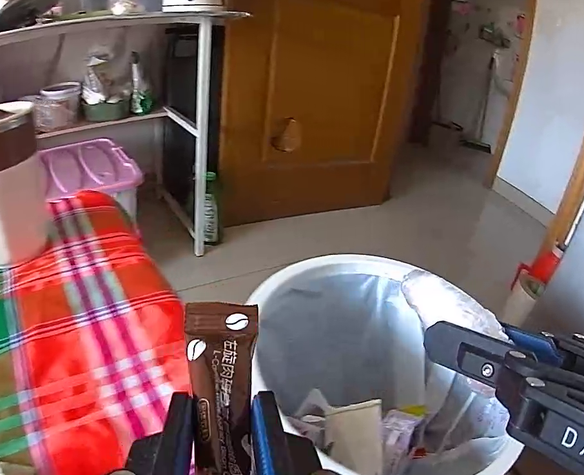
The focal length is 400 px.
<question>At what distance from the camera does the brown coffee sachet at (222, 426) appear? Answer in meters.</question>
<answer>0.100 metres</answer>
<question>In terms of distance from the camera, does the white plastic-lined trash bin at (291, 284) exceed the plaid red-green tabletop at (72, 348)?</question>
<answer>Yes</answer>
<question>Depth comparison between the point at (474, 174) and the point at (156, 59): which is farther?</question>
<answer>The point at (474, 174)</answer>
